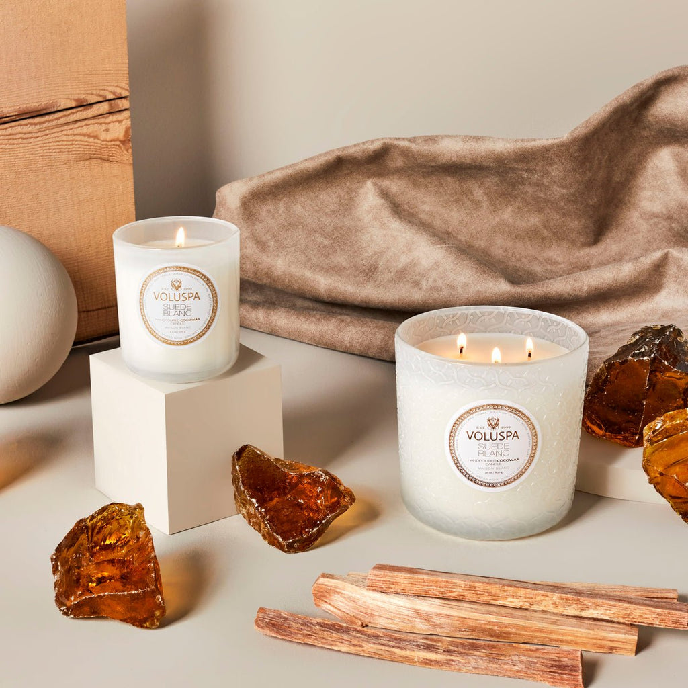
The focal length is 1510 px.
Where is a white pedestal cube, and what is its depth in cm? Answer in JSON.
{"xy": [180, 435], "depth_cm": 99.4}
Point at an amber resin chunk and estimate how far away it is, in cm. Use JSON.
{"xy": [109, 568], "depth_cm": 92.1}
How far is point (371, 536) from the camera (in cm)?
99.4
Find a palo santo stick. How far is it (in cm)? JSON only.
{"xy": [467, 618], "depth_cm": 88.4}
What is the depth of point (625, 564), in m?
0.959
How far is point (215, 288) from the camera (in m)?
0.979
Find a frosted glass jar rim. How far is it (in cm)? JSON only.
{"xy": [515, 310], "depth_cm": 104.0}
